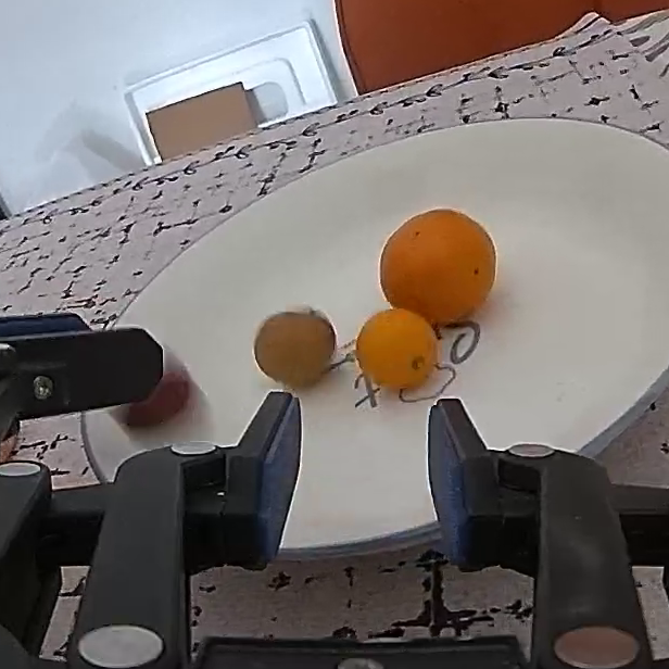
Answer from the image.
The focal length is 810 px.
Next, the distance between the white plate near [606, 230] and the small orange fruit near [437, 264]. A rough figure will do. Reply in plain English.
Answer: ~58mm
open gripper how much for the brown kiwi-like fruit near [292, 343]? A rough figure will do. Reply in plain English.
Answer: Best guess: 26mm.
